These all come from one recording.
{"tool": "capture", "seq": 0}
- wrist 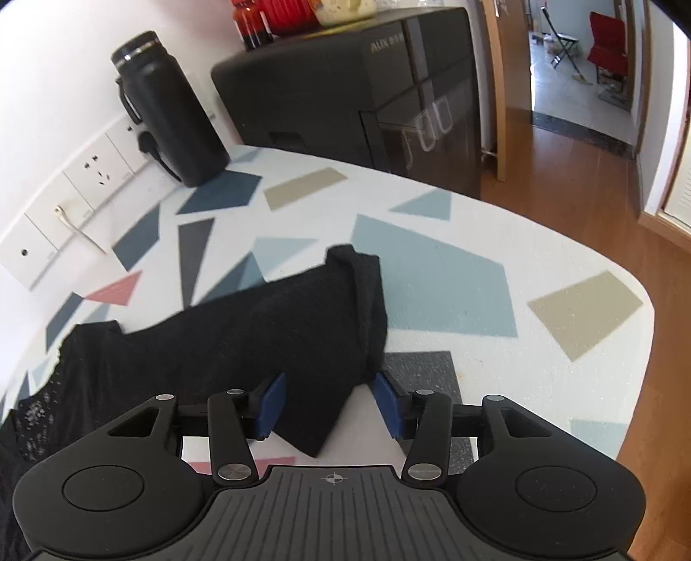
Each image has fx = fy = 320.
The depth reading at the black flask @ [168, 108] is 12.8 in.
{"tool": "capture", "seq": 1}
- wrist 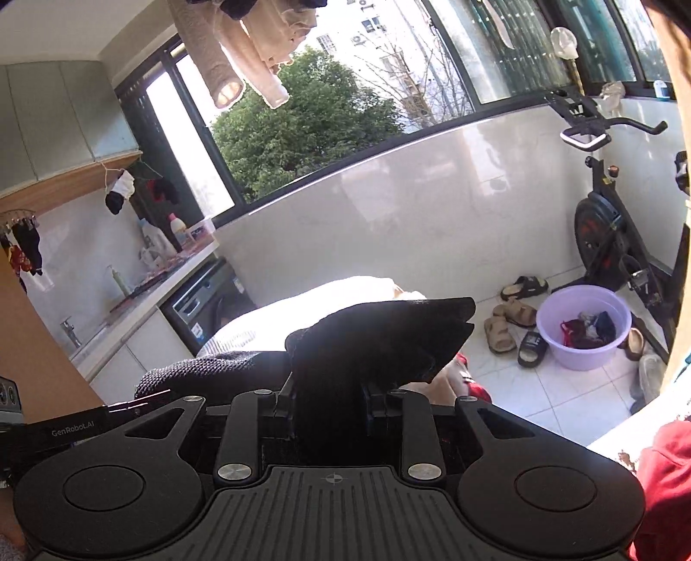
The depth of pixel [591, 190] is 50.8 in.
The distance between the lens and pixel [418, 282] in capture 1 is 72.6 in.
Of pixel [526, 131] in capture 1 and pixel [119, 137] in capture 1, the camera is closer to pixel [526, 131] in capture 1.
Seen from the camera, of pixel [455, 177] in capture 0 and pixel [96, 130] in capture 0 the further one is pixel [455, 177] in capture 0.
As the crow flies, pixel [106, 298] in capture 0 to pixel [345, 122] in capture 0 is 14.0 in.
